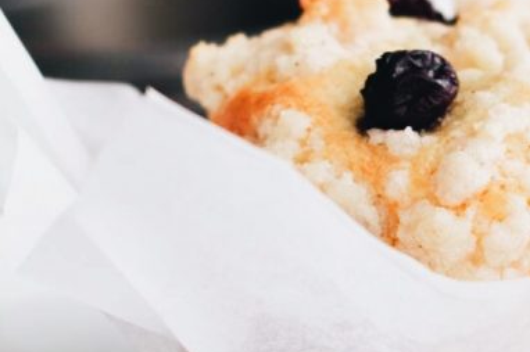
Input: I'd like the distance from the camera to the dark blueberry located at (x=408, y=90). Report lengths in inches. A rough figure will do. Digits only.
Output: 12
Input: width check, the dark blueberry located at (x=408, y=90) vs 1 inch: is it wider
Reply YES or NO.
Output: NO
